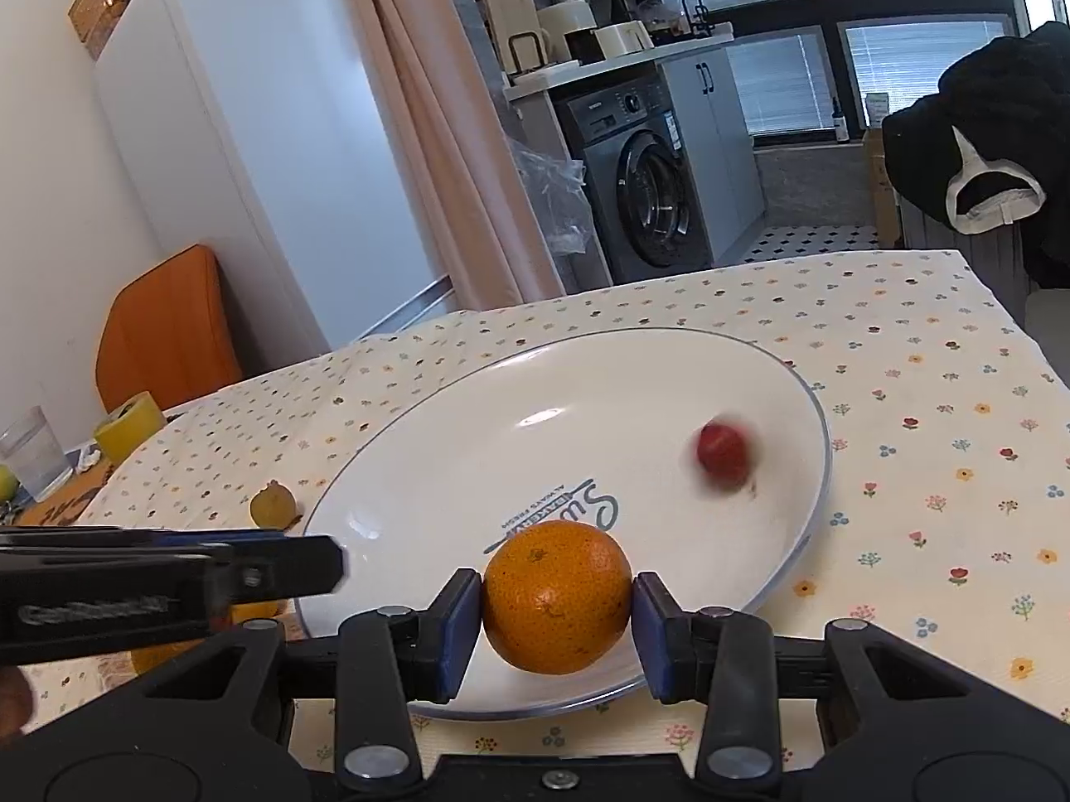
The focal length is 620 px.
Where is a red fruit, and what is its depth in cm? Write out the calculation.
Position in the image: (723, 451)
Edge pixels: (707, 424), (743, 484)
Apparent span = sqrt((743 - 707)^2 + (484 - 424)^2) = 70 px
Real span: about 2.7 cm
Distance from the camera = focal length * real span / apparent span = 620 * 2.7 / 70 = 23.9 cm
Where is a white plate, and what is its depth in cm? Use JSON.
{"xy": [581, 429], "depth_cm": 28.7}
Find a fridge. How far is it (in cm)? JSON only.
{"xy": [240, 96], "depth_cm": 81.5}
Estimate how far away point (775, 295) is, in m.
0.370
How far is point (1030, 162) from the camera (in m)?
0.673
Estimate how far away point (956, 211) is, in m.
0.802
